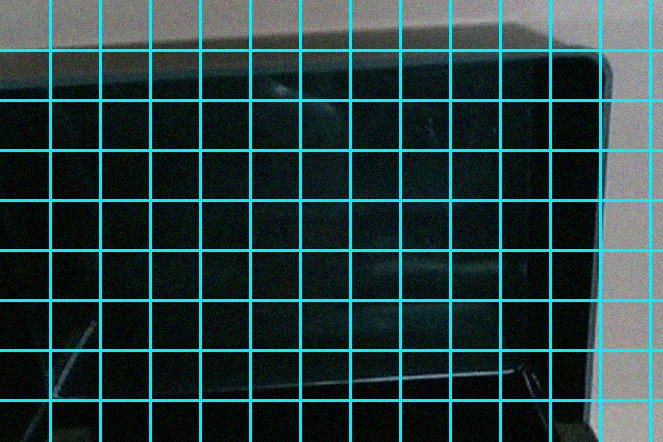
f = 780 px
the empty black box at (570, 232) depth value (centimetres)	36.9
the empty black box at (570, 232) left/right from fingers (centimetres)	10.6 to the right
